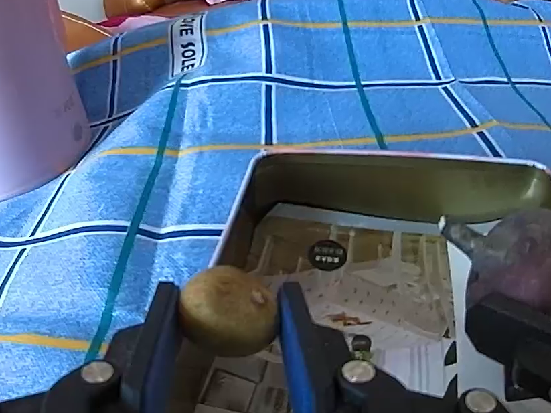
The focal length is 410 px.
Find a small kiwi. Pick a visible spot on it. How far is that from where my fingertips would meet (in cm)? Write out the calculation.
Where the fingertips would meet: pixel (227, 298), depth ≈ 13.1 cm
Small kiwi: pixel (226, 308), depth ≈ 10.3 cm
Forward = object depth - fingertip depth = 10.3 - 13.1 = -2.8 cm
Right of the fingertips ≈ 0.0 cm
Down from the fingertips ≈ -0.4 cm
Distance = √(forward² + right² + down²) = √((-2.8)² + 0.0² + (-0.4)²) = 2.8 cm
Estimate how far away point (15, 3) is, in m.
0.242
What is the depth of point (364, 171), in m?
0.189
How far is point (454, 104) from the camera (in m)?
0.289
